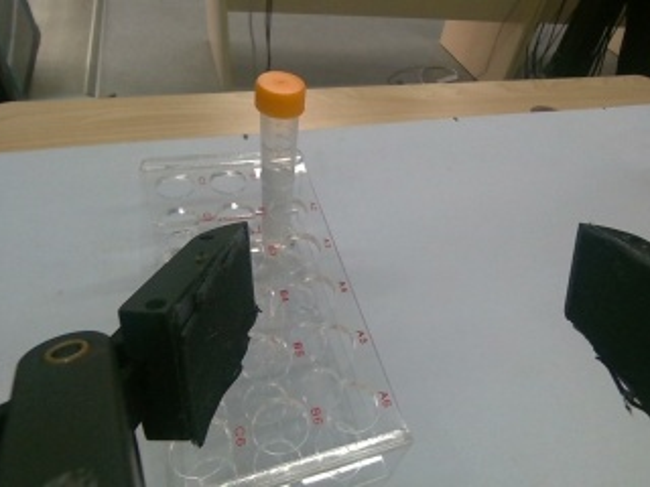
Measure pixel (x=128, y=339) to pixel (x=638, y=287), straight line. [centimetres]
8.6 cm
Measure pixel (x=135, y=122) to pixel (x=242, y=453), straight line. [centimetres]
33.8 cm
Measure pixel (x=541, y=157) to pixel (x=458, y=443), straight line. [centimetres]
28.5 cm
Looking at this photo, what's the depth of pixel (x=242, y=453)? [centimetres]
13.5 cm
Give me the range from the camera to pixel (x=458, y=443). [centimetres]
20.9 cm
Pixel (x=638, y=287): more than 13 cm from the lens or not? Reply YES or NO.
NO
